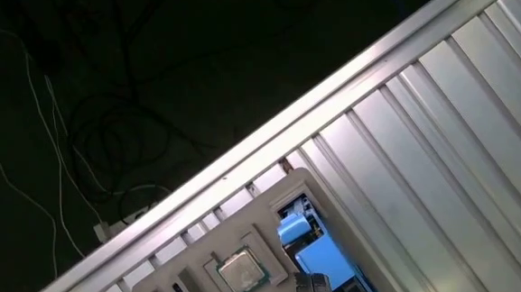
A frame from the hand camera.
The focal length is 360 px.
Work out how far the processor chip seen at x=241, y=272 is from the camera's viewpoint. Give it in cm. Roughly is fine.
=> 32 cm
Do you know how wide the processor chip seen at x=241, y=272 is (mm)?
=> 33 mm
